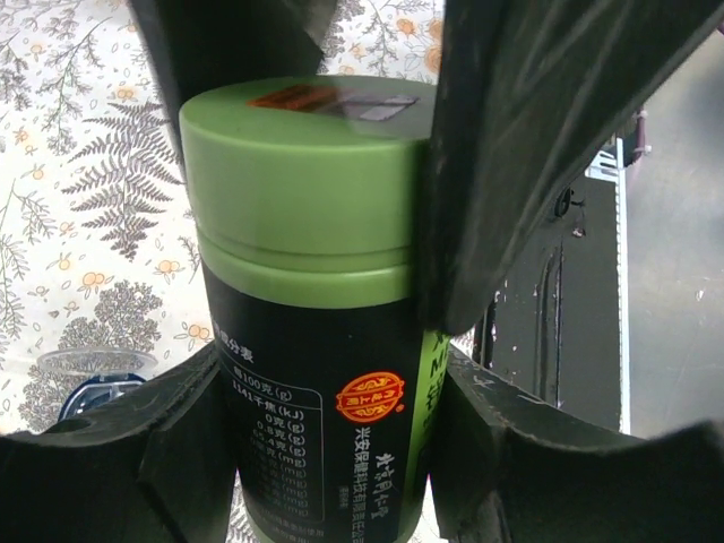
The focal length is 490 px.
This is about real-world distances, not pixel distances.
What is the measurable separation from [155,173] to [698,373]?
522mm

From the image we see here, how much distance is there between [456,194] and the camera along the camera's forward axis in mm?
65

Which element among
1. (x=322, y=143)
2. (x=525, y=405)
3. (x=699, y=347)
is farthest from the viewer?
(x=699, y=347)

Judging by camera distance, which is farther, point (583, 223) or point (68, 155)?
point (583, 223)

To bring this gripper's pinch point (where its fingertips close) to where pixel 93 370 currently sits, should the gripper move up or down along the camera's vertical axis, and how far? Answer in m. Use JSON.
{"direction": "down", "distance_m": 0.056}

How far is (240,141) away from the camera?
6.9cm

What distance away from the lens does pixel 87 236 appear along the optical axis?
1.292 ft

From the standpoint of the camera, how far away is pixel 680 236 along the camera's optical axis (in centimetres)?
49.9

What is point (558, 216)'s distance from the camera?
47.5 cm

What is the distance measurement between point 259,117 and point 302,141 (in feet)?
0.05

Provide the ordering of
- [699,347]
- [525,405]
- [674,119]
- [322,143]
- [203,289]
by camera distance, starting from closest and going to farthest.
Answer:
[322,143], [525,405], [203,289], [699,347], [674,119]

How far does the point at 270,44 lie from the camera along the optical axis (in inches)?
4.10

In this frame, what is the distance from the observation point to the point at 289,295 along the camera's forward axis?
0.08 m

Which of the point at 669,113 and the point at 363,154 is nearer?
the point at 363,154

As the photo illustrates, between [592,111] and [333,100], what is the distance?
0.140 ft

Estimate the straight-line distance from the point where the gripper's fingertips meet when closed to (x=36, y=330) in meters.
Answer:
0.33

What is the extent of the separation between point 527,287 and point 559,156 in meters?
0.40

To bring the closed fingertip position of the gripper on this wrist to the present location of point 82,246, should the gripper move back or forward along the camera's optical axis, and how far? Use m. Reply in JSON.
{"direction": "forward", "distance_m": 0.242}

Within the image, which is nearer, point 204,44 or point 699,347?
point 204,44

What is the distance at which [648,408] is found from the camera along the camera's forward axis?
0.43 metres

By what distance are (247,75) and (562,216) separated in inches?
17.02

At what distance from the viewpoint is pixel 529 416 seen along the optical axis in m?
0.09

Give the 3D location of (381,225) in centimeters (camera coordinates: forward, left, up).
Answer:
(7.4, -0.3, 0.7)

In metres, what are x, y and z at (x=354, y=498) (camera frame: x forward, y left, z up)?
(0.099, 0.002, -0.047)

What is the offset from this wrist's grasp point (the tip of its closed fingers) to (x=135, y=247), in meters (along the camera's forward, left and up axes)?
(0.250, 0.181, 0.041)

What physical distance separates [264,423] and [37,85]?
19.47 inches

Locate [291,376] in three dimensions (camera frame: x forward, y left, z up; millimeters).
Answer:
(85, 13, -18)
